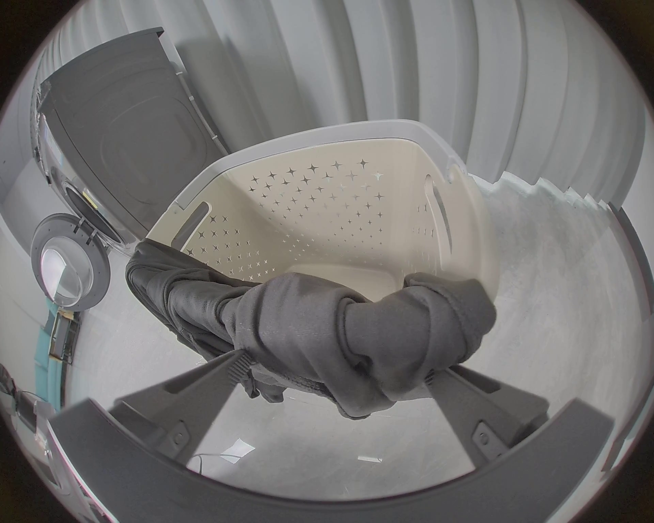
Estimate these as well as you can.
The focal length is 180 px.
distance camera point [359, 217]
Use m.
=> About 0.328 metres.
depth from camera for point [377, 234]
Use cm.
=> About 34.9 centimetres from the camera.
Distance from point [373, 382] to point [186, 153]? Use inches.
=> Around 24.8 inches.
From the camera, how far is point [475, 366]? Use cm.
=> Around 27.6 centimetres.
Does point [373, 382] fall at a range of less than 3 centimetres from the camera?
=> No.
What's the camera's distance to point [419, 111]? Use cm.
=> Estimated at 44.4 centimetres.
